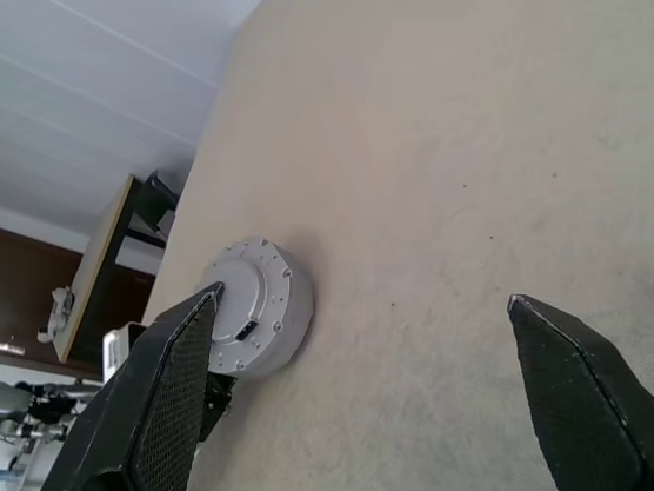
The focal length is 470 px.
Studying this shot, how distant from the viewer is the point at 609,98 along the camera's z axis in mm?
187

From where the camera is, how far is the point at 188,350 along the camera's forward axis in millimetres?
86

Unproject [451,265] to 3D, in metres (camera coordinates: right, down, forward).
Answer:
(0.059, 0.009, 0.224)

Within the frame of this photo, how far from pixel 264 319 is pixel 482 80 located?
0.18 m

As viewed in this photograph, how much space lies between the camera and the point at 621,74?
7.32 inches

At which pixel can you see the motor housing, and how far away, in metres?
[275,313], 0.278 metres

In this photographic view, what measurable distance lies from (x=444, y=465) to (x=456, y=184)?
13.1cm

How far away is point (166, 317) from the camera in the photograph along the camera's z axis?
0.09 meters

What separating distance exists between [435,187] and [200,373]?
7.39 inches

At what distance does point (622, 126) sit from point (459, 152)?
0.263 ft

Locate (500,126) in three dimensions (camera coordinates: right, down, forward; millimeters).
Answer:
(84, -58, 229)

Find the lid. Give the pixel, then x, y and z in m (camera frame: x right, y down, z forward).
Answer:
(244, 292), at (-0.052, 0.029, 0.295)

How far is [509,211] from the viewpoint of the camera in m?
0.21

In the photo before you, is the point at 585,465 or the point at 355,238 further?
the point at 355,238

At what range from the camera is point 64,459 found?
0.201ft

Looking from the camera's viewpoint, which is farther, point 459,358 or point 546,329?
point 459,358

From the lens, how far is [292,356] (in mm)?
294

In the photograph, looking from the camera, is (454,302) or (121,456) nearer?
(121,456)

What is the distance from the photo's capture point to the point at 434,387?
20.7 centimetres
